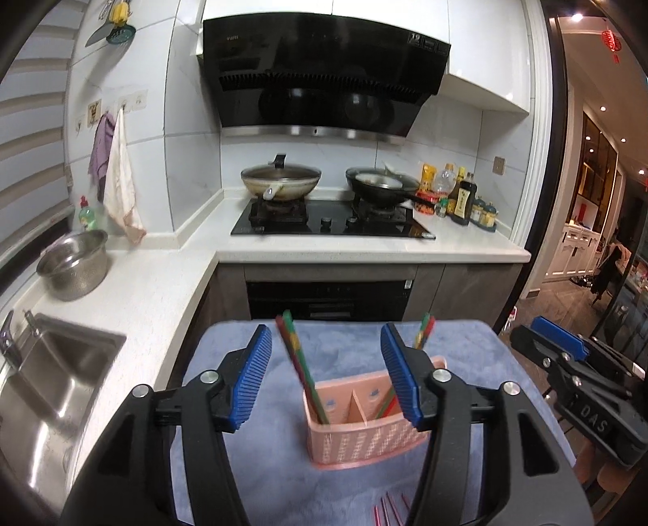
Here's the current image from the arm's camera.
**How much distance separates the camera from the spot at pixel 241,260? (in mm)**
Around 743mm.

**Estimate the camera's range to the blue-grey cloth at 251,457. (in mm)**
Around 273mm.

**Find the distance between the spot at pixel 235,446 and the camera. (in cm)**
Around 29cm.

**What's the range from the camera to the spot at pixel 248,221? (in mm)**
Around 911mm.

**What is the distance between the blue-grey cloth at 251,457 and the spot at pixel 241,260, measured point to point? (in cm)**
Around 58cm.

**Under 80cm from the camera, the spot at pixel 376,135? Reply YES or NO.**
NO.

